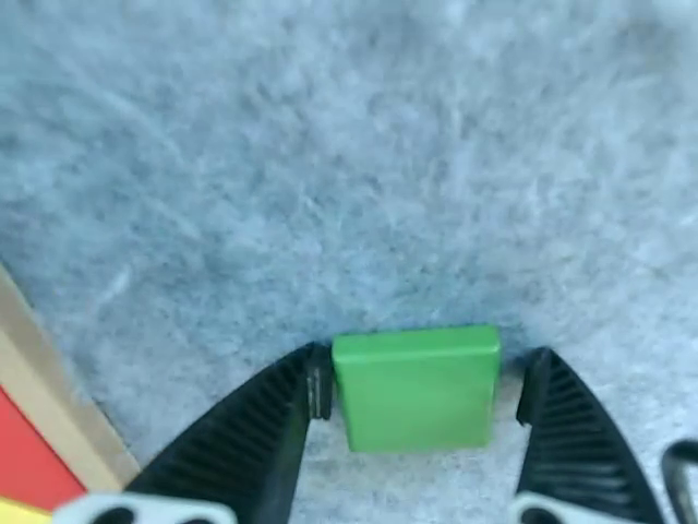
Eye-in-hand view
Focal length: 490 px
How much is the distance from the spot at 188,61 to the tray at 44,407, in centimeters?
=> Somewhere around 8.7 cm.
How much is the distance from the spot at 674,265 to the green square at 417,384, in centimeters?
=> Somewhere around 5.8 cm.
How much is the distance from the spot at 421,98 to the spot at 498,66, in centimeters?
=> Somewhere around 1.3 cm.
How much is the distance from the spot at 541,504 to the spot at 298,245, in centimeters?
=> Somewhere around 6.0 cm.
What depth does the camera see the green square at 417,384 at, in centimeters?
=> It's about 10.8 cm away.
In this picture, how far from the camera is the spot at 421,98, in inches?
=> Around 3.1 in.
